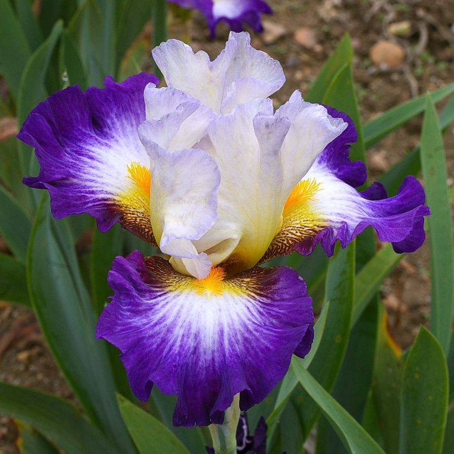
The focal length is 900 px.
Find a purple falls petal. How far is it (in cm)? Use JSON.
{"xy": [206, 333], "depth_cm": 29.3}
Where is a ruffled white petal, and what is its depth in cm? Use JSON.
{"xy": [182, 200], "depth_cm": 30.5}
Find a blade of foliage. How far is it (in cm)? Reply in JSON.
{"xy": [342, 265], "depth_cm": 39.2}
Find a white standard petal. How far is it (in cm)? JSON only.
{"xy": [246, 184], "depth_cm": 31.1}
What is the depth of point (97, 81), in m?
0.51
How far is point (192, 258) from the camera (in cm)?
31.1
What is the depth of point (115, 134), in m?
0.35
